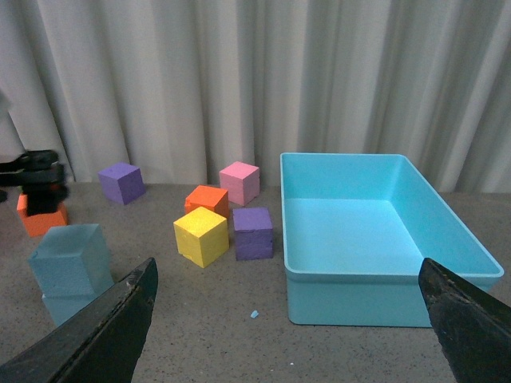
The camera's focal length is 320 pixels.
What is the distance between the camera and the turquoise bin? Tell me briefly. Somewhere near 60.0 cm.
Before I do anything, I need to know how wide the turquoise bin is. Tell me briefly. Maybe 28.0 cm.
